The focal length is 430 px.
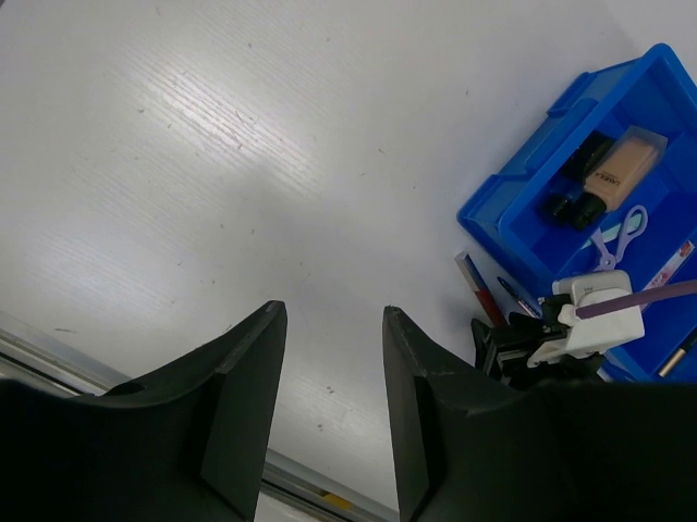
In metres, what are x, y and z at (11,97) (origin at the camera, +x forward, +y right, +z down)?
(0.319, -0.254, -0.126)

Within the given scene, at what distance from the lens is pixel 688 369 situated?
18.82 inches

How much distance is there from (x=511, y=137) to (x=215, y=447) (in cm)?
40.5

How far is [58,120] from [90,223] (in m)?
0.082

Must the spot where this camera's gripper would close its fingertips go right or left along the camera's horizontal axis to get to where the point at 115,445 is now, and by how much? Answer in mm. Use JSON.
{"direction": "left", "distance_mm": 21}

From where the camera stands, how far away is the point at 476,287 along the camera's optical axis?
0.427 metres

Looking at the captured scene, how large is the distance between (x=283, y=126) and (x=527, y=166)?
0.674 feet

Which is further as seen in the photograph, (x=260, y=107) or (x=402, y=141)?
(x=402, y=141)

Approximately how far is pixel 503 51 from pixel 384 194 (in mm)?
169

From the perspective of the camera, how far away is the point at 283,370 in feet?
1.342

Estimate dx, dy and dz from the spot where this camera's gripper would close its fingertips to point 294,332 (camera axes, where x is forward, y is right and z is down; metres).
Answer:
(0.254, -0.045, 0.047)

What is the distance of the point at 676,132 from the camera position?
1.221ft

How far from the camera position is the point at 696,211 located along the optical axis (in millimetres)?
412

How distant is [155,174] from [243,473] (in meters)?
0.312

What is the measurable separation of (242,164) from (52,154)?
145 millimetres

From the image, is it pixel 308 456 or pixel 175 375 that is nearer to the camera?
pixel 175 375

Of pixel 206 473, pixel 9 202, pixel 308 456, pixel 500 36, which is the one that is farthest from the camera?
pixel 308 456

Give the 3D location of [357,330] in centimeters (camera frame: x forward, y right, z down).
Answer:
(41.5, 0.9, 6.3)

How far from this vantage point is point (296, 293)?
0.395m

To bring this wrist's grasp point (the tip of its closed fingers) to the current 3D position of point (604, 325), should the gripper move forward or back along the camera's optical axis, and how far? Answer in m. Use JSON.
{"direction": "forward", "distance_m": 0.119}

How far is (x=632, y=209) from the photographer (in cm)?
43.5

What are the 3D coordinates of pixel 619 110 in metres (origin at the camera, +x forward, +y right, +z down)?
(0.395, 0.252, -0.145)

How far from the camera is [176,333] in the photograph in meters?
0.381

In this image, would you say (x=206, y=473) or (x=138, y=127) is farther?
(x=138, y=127)

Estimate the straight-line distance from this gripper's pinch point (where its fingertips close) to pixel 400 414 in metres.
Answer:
0.057

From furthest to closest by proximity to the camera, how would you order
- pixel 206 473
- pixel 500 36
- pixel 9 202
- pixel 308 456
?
pixel 308 456 → pixel 500 36 → pixel 9 202 → pixel 206 473

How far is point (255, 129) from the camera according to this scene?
358 mm
